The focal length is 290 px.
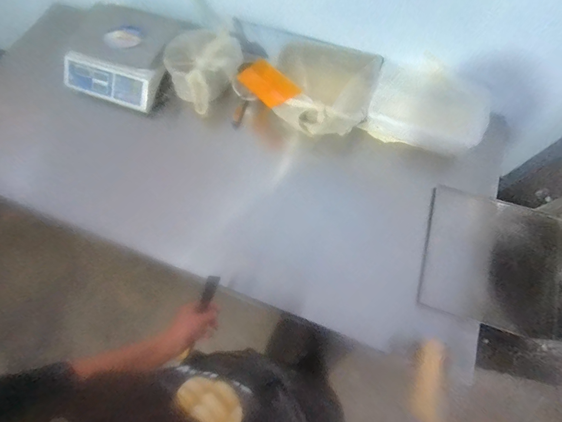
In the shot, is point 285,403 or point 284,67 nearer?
point 285,403

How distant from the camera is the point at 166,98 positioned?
928mm

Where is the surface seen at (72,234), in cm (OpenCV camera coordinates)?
(-49.0, 5.6, 67.7)

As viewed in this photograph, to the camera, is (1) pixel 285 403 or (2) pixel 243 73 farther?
(2) pixel 243 73

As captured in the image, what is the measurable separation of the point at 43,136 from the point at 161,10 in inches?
24.40

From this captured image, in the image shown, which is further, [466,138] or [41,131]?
[41,131]

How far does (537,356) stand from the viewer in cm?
66.6

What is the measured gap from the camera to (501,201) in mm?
831

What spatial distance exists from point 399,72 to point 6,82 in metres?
1.246

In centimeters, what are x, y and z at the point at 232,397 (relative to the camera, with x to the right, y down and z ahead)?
(-6.0, 22.6, 35.5)

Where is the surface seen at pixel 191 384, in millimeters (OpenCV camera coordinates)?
(-105, 202, 338)

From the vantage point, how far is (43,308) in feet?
2.254

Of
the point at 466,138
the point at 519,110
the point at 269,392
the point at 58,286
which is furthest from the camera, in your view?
the point at 519,110

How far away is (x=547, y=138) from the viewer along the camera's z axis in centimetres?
95.6

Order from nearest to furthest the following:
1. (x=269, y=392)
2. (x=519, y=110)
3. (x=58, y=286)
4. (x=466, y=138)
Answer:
(x=269, y=392)
(x=58, y=286)
(x=466, y=138)
(x=519, y=110)

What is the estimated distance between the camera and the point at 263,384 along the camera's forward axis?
16.83 inches

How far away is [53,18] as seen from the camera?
852 mm

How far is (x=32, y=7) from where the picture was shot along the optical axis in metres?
0.792

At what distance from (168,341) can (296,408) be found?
26.6 cm

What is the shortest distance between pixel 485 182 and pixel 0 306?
50.86 inches

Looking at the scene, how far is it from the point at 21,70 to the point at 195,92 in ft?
1.955

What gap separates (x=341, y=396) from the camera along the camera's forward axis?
1.245 m

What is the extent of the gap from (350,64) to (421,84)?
227mm
